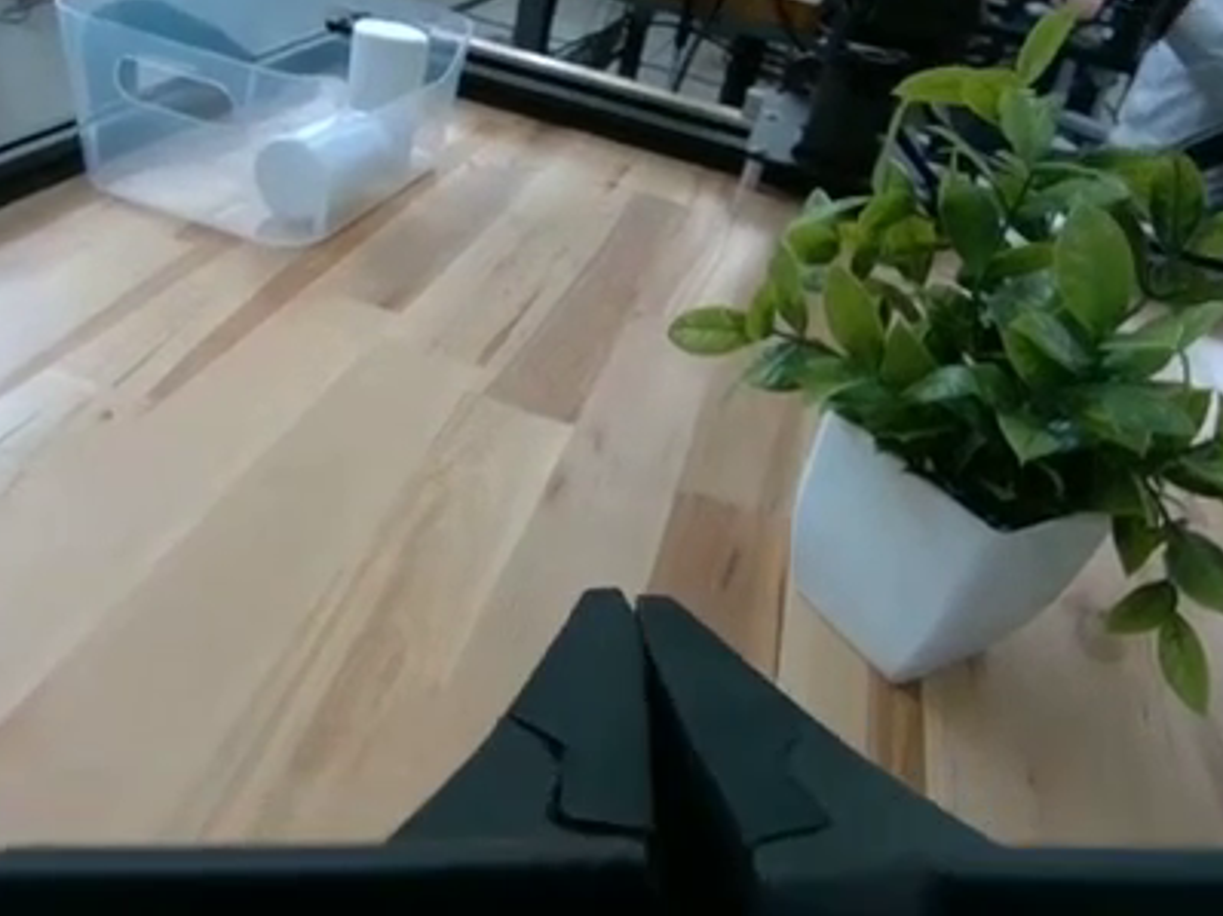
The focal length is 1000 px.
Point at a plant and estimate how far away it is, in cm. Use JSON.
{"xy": [1080, 289], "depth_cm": 21.8}
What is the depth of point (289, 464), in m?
0.34
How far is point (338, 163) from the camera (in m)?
0.48
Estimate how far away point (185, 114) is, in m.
0.46
